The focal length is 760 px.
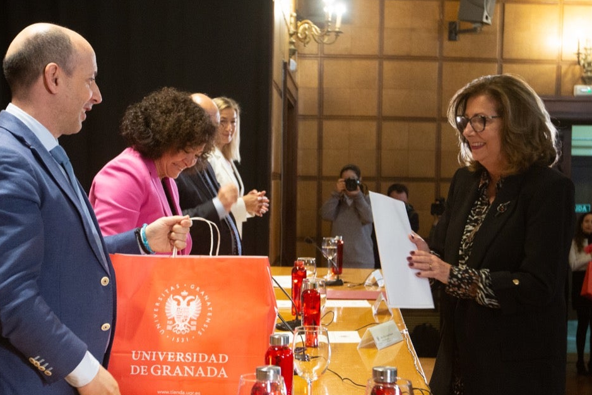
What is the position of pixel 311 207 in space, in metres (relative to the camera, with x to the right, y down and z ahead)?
(0.15, 0.10, 7.45)

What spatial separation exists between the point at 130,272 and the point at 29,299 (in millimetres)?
257

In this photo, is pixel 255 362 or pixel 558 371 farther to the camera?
pixel 558 371

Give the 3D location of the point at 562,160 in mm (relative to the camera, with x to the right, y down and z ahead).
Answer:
(2615, -356, 7542)

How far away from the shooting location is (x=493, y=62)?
760cm

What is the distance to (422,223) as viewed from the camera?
752 cm

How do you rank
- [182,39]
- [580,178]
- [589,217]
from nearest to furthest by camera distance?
[182,39]
[589,217]
[580,178]

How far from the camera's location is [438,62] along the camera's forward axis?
7.56 m

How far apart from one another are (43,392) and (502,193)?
1.25 metres

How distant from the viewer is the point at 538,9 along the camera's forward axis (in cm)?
760

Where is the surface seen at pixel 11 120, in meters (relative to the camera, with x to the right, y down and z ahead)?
(-0.56, -0.15, 1.49)

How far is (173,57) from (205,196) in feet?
4.84

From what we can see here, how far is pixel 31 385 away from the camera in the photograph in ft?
4.67

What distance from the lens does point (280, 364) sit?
1395mm

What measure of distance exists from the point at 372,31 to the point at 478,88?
5601mm

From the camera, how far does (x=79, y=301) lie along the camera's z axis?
1486mm

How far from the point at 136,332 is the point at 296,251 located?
587 centimetres

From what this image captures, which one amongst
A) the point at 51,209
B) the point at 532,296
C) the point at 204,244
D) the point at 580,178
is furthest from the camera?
the point at 580,178

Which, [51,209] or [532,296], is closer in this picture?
[51,209]

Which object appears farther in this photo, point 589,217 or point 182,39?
point 589,217

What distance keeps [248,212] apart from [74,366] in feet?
5.59

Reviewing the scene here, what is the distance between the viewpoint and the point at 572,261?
6.50 m

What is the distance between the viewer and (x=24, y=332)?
53.3 inches
